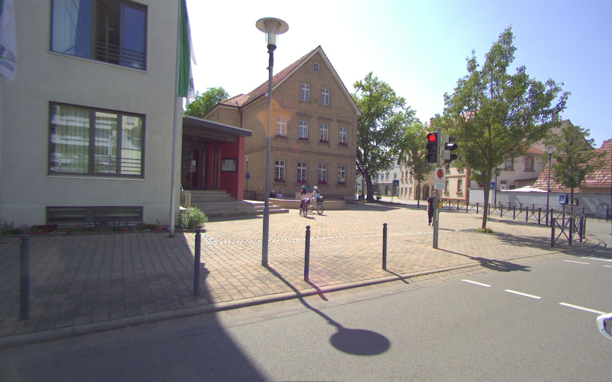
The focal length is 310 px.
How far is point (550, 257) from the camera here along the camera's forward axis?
8113 mm

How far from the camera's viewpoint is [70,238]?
712 cm

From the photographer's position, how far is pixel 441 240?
9.75 metres

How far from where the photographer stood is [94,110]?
9516 mm

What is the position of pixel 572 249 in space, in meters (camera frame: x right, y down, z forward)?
(8.06, 1.64, 9.55)

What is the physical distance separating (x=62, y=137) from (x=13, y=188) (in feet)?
5.95

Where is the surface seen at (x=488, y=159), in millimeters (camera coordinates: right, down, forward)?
(7506, -1343, 13076)

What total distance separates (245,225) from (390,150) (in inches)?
1337

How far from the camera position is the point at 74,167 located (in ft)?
30.3

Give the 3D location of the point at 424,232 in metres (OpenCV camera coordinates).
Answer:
(4.33, 1.40, 11.65)

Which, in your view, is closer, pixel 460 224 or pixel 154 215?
pixel 154 215

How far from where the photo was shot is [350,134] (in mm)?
35054

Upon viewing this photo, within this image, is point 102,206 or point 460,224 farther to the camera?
point 460,224

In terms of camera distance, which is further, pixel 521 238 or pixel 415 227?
pixel 415 227

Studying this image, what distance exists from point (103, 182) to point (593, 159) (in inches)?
1463

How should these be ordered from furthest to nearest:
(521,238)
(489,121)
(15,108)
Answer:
(489,121) > (521,238) > (15,108)

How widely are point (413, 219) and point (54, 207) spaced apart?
15.0m

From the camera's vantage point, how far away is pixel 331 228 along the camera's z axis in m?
11.4

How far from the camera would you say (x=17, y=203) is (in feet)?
27.2

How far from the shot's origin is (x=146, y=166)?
389 inches

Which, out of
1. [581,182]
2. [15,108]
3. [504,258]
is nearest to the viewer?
[504,258]

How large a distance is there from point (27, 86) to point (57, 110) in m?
0.89

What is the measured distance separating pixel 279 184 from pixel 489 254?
24.2m
